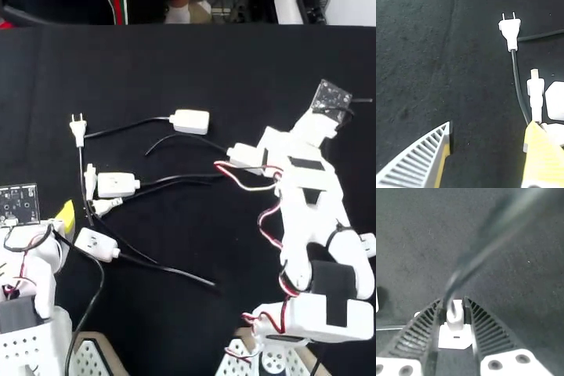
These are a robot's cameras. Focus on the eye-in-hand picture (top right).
The depth of the loose plug at x=510, y=29 is 22.7 centimeters.
Out of the spot at x=487, y=33 and the spot at x=475, y=119, closest to the camera is the spot at x=475, y=119.
The distance from the spot at x=487, y=33 to the loose plug at x=510, y=29 is 2.6 centimeters.
The estimated depth of the spot at x=448, y=21 from the camera is 24.8 centimeters.
The distance from the spot at x=427, y=176 to the spot at x=439, y=136 is 2.9 centimeters.
The scene depth at the spot at x=563, y=46 is 21.8 centimeters.
Judging by eye, the spot at x=439, y=136 is 11.1 centimeters from the camera.
The range from the camera to the spot at x=397, y=90 is 20.1 centimeters.
